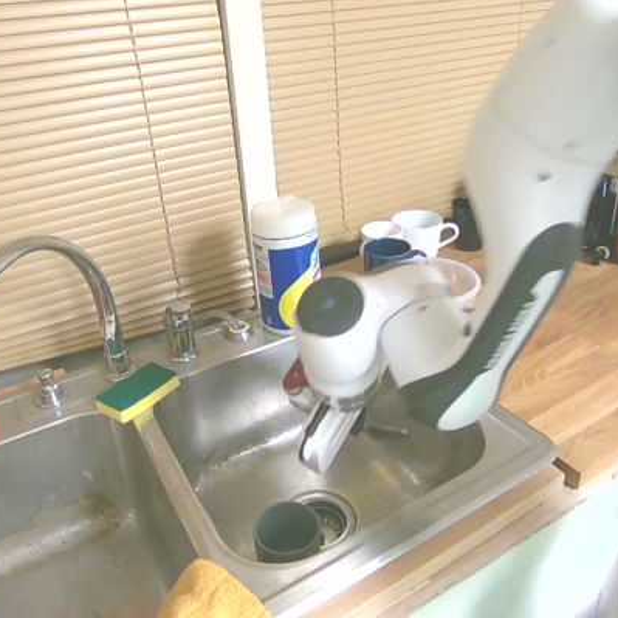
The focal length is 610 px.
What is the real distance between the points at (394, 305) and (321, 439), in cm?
19.5
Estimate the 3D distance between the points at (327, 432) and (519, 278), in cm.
31.8
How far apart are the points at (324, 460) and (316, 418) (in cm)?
5.8
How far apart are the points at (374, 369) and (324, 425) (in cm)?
9.9
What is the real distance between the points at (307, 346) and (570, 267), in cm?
25.8
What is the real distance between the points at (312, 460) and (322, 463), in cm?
1.3
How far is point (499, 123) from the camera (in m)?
0.477
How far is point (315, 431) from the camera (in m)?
0.694
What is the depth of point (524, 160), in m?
0.471
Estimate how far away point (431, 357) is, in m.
0.591
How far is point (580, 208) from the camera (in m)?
0.497
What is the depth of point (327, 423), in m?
0.713
